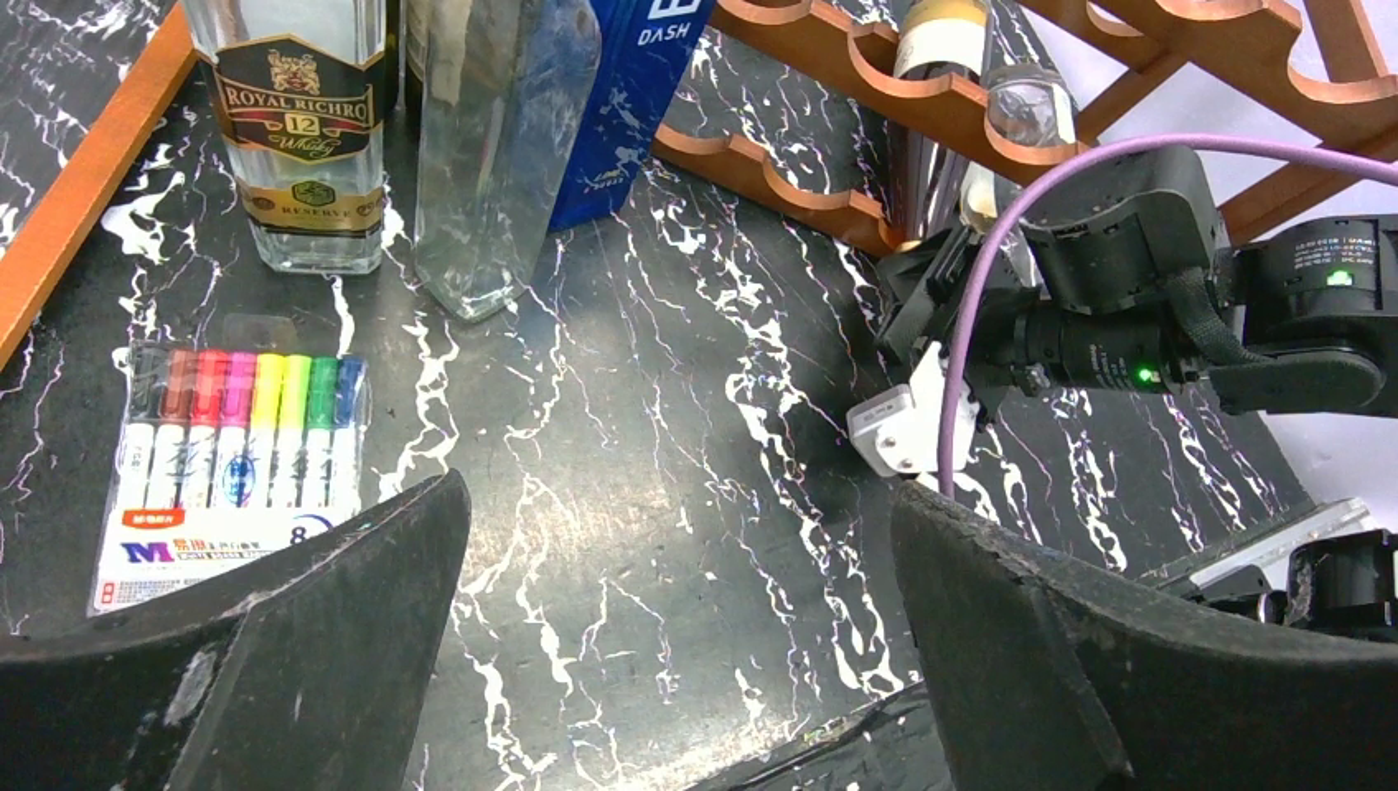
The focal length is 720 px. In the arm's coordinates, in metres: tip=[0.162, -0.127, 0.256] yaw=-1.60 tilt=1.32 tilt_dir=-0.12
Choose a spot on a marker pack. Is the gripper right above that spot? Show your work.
Marker pack: pixel (234, 478)
Where the gripper would land: (504, 626)
Offset right in the picture: about -0.132 m
Offset up in the picture: about 0.057 m
Picture right, in the arm's axes = (cos(yaw), sin(yaw)) = (cos(-1.60), sin(-1.60)) = (-0.029, -1.000)
Picture up, in the arm's axes = (-sin(yaw), cos(yaw)) = (1.000, -0.029)
Move = offset right * picture right + offset up * picture up = -0.132 * (-0.029, -1.000) + 0.057 * (1.000, -0.029) = (0.061, 0.130) m
Target = tip + move = (0.162, -0.127) + (0.061, 0.130) = (0.223, 0.003) m
Length of the move = sqrt(0.061^2 + 0.130^2) = 0.144 m
Lined up (within 0.02 m)? 0.144 >= 0.02, so no
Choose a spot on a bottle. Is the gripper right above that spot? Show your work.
Bottle: pixel (511, 48)
Where the gripper would land: (504, 626)
Offset right in the picture: about -0.044 m
Offset up in the picture: about 0.176 m
Picture right, in the arm's axes = (cos(yaw), sin(yaw)) = (cos(-1.60), sin(-1.60)) = (-0.029, -1.000)
Picture up, in the arm's axes = (-sin(yaw), cos(yaw)) = (1.000, -0.029)
Move = offset right * picture right + offset up * picture up = -0.044 * (-0.029, -1.000) + 0.176 * (1.000, -0.029) = (0.177, 0.039) m
Target = tip + move = (0.162, -0.127) + (0.177, 0.039) = (0.339, -0.088) m
Length of the move = sqrt(0.177^2 + 0.039^2) = 0.181 m
Lined up (within 0.02 m)? 0.181 >= 0.02, so no
